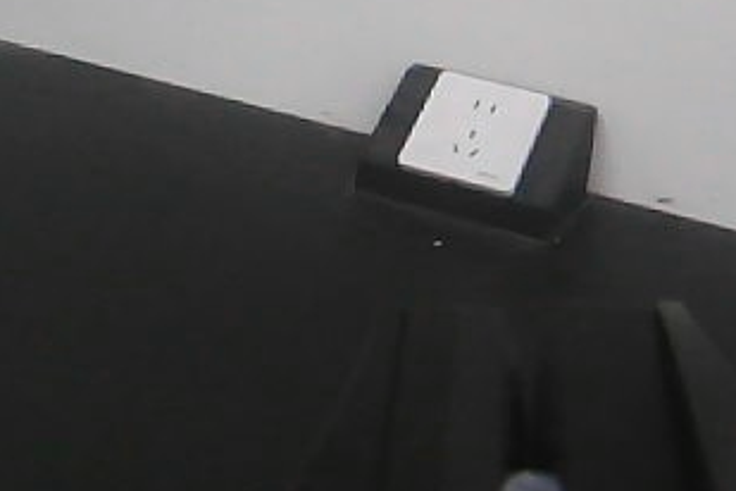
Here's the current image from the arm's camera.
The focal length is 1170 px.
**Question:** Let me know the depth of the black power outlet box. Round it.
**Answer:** 78 centimetres

